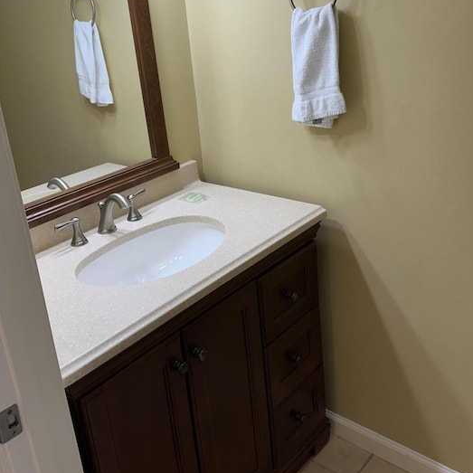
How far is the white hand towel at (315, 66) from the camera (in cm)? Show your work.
Opposite edges: (317, 7), (318, 127)
Actual span ≈ 34.6 cm
Apparent span = √((318 - 317)² + (127 - 7)²) = 120 px
Focal length ≈ 560 px
Distance = focal length × actual span / apparent span = 560 × 34.6 / 120 = 161.5 cm
